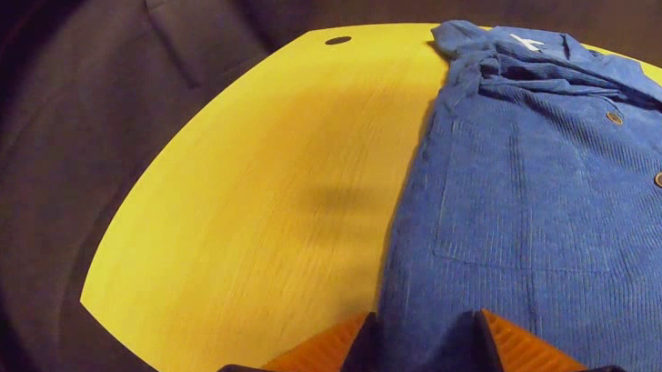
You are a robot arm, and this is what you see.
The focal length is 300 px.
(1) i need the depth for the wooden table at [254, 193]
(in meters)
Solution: 0.270 m
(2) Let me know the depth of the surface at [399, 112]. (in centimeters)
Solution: 29.6 cm
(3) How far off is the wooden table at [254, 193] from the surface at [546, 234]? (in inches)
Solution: 9.6 in
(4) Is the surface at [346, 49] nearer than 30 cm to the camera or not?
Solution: nope
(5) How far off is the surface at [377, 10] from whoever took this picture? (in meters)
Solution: 0.552 m
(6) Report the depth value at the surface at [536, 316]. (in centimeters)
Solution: 11.4 cm
